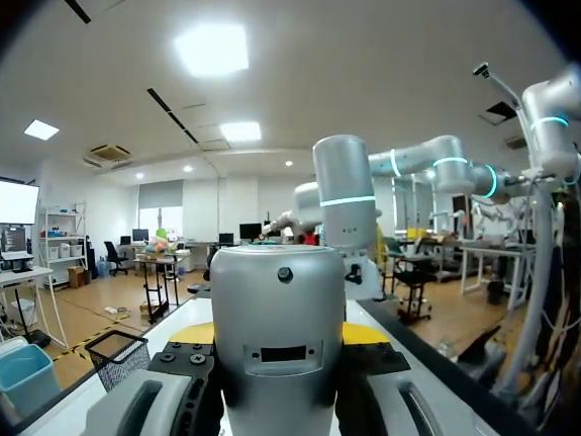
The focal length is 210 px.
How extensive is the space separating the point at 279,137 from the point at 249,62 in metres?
1.932

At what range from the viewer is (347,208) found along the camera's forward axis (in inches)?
12.99

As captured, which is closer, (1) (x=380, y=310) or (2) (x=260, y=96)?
(1) (x=380, y=310)

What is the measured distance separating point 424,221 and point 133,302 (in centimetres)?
592.0

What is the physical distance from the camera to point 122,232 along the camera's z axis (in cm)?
429.4

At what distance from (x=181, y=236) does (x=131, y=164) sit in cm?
211.2

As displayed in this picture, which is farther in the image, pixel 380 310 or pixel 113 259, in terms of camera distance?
pixel 113 259

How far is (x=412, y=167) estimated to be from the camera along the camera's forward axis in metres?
0.637

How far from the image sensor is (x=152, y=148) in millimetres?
3234

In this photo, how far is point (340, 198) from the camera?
1.093 feet

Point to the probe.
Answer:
(278, 357)

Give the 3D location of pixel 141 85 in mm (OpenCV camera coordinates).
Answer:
(-1571, -1477, 1559)

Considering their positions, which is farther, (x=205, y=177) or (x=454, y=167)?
(x=205, y=177)

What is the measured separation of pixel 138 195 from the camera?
15.212ft

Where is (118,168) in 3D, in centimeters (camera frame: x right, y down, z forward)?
(-375.5, -117.6, 350.8)

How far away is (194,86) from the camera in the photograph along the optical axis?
6.181 feet

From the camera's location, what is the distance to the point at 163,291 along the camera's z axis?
2.675 metres

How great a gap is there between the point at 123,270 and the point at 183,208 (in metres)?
2.258
